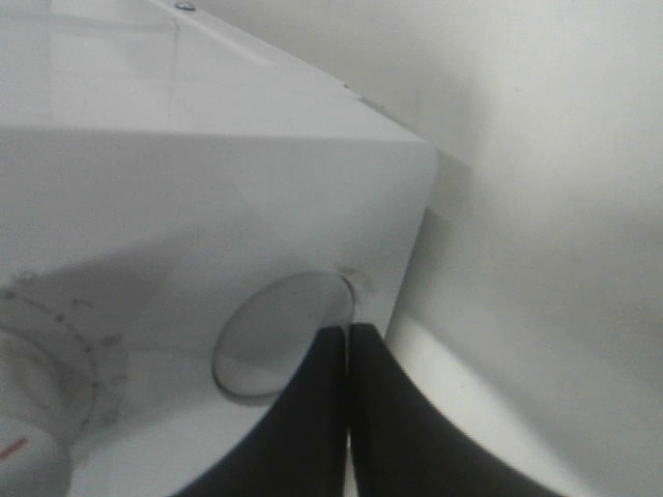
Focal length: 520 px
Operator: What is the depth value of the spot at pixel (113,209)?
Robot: Relative to the camera, the spot at pixel (113,209) sits at a depth of 79 millimeters.
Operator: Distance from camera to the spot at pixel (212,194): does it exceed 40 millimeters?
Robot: Yes
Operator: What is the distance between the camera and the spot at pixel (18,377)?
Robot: Measured from the camera, the spot at pixel (18,377) is 73 millimeters away.
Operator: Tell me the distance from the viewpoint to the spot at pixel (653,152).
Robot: The spot at pixel (653,152) sits 95 millimeters from the camera.
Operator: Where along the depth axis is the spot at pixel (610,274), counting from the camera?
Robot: The spot at pixel (610,274) has a depth from the camera of 104 millimeters.
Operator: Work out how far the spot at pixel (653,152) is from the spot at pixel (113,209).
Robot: Straight-line distance, the spot at pixel (653,152) to the spot at pixel (113,209): 94 millimeters.
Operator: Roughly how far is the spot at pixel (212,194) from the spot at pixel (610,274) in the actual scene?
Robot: Taking depth into account, the spot at pixel (212,194) and the spot at pixel (610,274) are 79 millimeters apart.
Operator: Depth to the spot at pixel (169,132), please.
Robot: The z-distance from the camera to the spot at pixel (169,132) is 79 millimeters.
